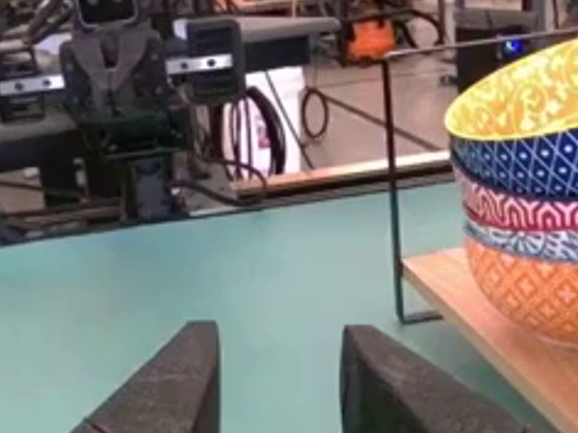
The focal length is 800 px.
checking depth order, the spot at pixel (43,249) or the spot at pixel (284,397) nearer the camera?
spot at pixel (284,397)
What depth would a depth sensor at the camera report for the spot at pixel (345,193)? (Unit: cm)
84.6
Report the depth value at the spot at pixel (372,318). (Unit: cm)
56.0
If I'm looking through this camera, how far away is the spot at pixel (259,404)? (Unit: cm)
46.4
